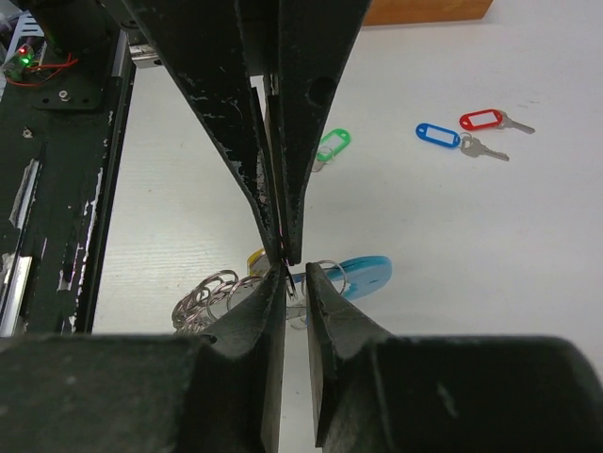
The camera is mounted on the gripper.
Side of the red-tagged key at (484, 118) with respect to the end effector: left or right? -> right
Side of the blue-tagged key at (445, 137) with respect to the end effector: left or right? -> right
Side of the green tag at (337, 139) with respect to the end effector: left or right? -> right
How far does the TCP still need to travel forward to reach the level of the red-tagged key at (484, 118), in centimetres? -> 27.0 cm
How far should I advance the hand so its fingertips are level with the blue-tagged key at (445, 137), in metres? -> 0.243 m
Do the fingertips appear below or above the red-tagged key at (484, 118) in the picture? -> below
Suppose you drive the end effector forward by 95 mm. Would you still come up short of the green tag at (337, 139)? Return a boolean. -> true
